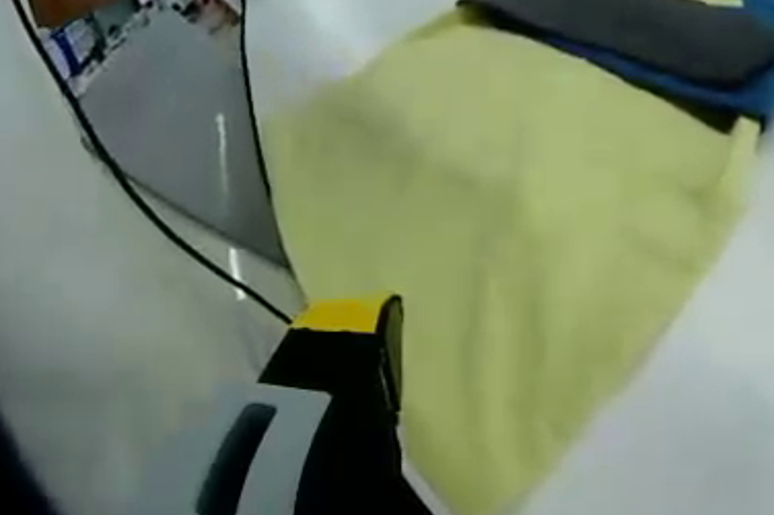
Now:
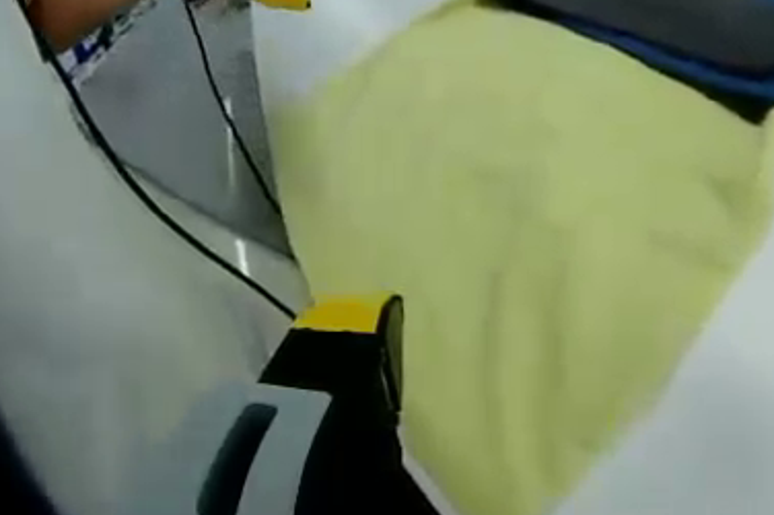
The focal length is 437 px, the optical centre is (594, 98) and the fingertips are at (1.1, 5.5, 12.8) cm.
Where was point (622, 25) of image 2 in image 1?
[599, 41]
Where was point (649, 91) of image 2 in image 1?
[622, 103]
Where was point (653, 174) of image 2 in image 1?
[625, 181]
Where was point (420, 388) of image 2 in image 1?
[414, 386]
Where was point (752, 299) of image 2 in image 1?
[720, 299]
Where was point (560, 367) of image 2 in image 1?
[539, 363]
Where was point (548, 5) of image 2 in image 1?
[528, 22]
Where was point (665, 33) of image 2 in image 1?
[640, 48]
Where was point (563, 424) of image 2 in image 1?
[540, 415]
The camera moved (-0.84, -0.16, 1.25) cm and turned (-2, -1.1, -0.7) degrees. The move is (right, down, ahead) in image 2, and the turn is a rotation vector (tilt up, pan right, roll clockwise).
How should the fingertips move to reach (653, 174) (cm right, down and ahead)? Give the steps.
In image 1: (625, 181)
Lens distortion: small
With the camera's turn undone = (625, 181) rotated by (2, 1.1, 0.7) degrees = (632, 166)
Parallax in x = 632 - 653 = -21 px
Pixels from centre = 632 - 594 = 38 px
Depth = (focal length * move right - pixels from centre * move ahead) / parallax = (437 * (-0.84) - 38 * 1.25) / (-21) = (-367.08 - 47.5) / (-21) = -414.58 / (-21) = 19.7 cm
Right of the camera = (x - centre x) * depth / focal length = (653 - 594) * 19.7 / 437 = 2.7 cm
Down from the camera = (y - centre y) * depth / focal length = (174 - 98) * 19.7 / 437 = 3.4 cm
From the fingertips = (right, down, depth) - fingertips = (2.7, 3.4, 19.7) - (1.1, 5.5, 12.8) = (1.6, -2.1, 6.9) cm
Would closing now pinch that exact spot? no
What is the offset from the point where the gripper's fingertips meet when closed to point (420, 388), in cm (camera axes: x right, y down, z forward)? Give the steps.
In image 1: (414, 386)
Lens distortion: too large to triangulate
Depth by eye: about 13.8 cm
Right of the camera: about -7.0 cm
Down from the camera: about 11.7 cm
From the fingertips = (right, down, depth) - fingertips = (-7.0, 11.7, 13.8) - (1.1, 5.5, 12.8) = (-8.1, 6.2, 1.0) cm
Would closing now pinch that exact spot? no
